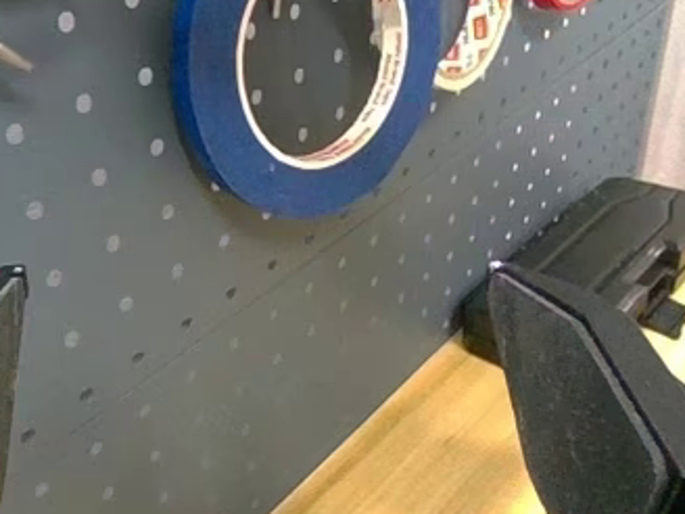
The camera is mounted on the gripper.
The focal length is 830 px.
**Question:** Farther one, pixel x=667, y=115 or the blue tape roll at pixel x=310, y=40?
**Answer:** It would be pixel x=667, y=115.

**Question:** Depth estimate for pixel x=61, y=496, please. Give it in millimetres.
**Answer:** It's 273 mm away.

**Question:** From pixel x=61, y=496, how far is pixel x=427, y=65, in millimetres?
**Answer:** Estimated: 212 mm.

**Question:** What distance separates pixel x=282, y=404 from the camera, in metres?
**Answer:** 0.372 m.

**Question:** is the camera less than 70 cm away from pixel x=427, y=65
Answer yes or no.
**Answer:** yes

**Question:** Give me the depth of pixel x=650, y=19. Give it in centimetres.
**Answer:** Looks like 62.0 cm.

